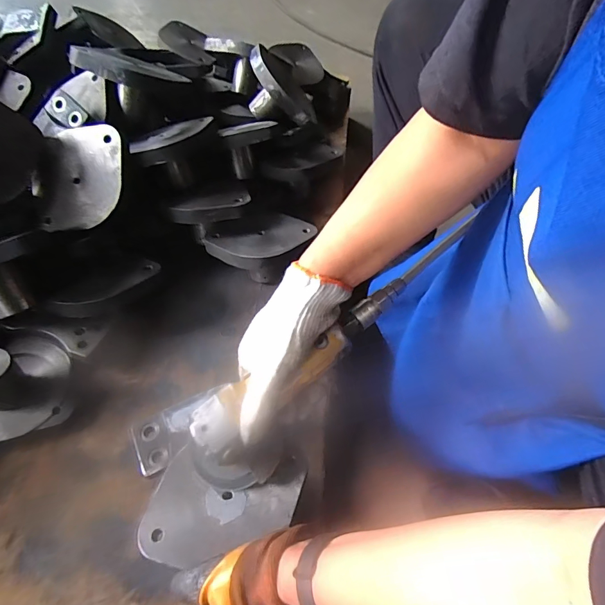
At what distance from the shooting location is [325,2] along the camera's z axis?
1.461 m

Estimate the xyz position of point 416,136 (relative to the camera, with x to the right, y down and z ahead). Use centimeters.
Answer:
(9.4, -13.8, 32.2)

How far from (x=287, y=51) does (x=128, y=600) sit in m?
1.027

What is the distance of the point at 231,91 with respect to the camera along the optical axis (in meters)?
0.801

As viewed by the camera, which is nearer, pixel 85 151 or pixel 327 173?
pixel 85 151

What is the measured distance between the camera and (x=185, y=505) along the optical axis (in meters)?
0.385

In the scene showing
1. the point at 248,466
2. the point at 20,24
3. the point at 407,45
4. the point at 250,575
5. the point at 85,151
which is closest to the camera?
the point at 250,575

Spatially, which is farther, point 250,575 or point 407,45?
point 407,45

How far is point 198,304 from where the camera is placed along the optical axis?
0.625 meters

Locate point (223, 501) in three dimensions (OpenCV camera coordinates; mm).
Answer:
(-79, 198, 386)

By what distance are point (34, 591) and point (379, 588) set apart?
35.8cm

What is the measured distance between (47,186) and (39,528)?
435 millimetres

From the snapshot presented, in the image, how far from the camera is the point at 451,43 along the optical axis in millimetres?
253

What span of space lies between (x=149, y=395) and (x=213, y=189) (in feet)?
1.103

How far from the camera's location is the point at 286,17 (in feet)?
4.568

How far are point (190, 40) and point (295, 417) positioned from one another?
2.932 feet

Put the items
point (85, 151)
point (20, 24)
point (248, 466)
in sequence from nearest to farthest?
point (248, 466) → point (85, 151) → point (20, 24)

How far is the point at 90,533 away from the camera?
0.425 m

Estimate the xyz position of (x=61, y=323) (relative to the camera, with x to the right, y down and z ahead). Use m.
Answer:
(-0.334, 0.029, 0.538)

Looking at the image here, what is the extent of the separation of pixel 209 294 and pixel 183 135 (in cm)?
24.5

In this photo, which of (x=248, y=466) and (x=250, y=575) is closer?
(x=250, y=575)

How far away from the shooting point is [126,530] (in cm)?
43.1

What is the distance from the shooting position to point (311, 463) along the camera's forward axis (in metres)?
0.484
